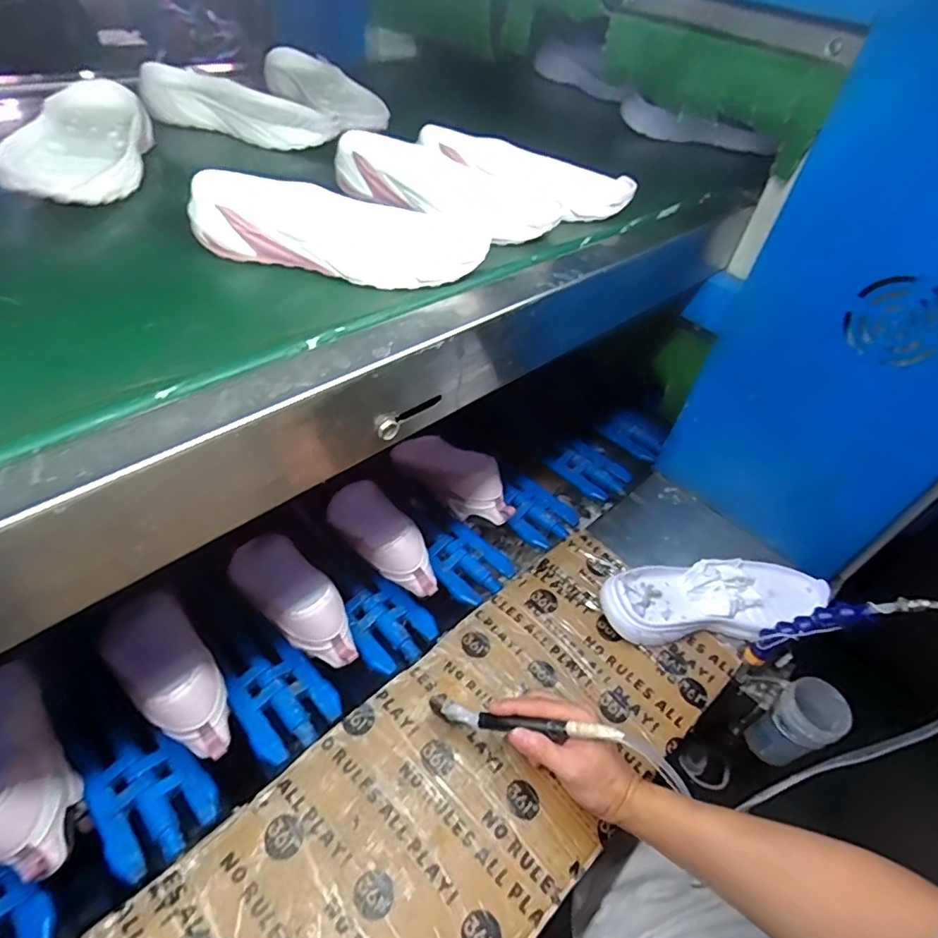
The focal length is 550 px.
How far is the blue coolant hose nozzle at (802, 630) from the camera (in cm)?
59.8
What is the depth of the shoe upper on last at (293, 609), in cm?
60.8
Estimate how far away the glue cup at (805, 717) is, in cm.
69.2
